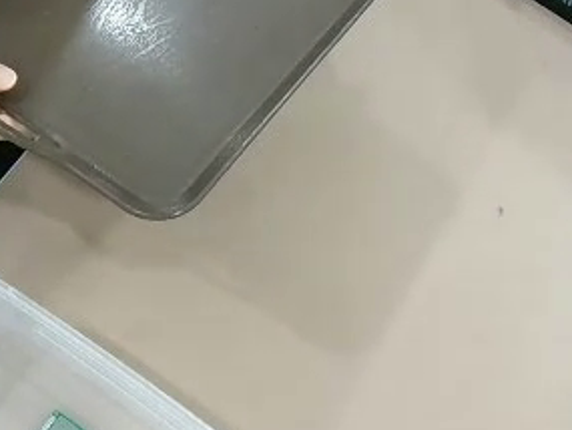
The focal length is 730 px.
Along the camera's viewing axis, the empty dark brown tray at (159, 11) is 54.3 cm out.
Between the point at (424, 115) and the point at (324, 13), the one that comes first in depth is the point at (324, 13).
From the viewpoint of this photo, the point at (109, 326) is 59.7 cm away.
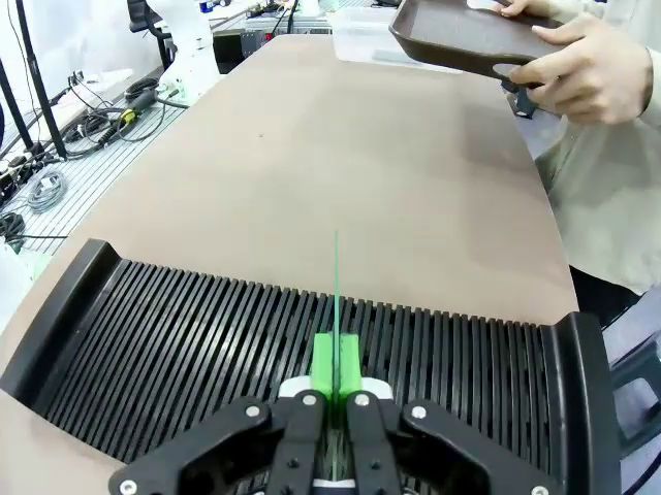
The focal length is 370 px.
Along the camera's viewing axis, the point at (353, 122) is 55.3 cm out.
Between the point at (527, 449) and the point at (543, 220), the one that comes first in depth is the point at (527, 449).
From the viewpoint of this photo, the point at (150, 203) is 43.3 cm away.
